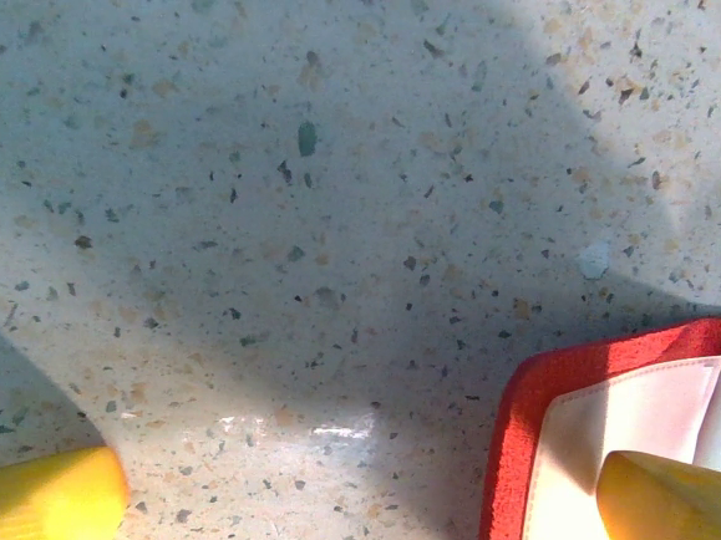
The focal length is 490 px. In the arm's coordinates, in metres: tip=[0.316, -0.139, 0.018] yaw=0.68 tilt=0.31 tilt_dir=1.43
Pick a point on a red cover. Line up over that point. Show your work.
Red cover: at (547, 376)
Going straight down, the gripper lands at: (347, 451)
Error right in the image ≈ 0.037 m
Error up in the image ≈ 0.017 m
Image right, in the arm's axes = (cos(yaw), sin(yaw)) = (cos(0.68), sin(0.68)) = (0.778, 0.629)
Image up, in the arm's axes = (-sin(yaw), cos(yaw)) = (-0.629, 0.778)
Move = error right × image right + error up × image up = 0.037 × (0.778, 0.629) + 0.017 × (-0.629, 0.778) = (0.018, 0.036) m
New position = tip + move = (0.316, -0.139) + (0.018, 0.036) = (0.334, -0.103) m
Length of the move = √(0.018² + 0.036²) = 0.040 m
Lined up before moving (within 0.02 m)? 0.040 ≥ 0.02, so no
